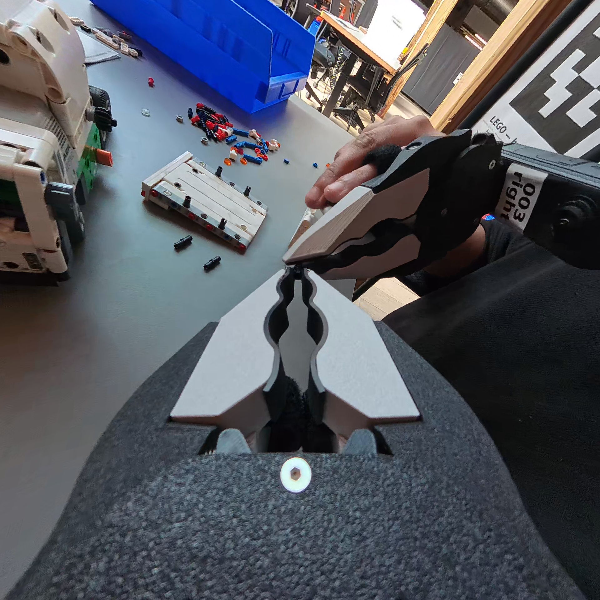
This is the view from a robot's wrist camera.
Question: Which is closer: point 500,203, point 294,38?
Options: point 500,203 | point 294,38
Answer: point 500,203

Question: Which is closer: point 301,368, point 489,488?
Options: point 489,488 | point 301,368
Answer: point 489,488

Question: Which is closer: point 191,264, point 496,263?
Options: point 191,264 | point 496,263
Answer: point 191,264

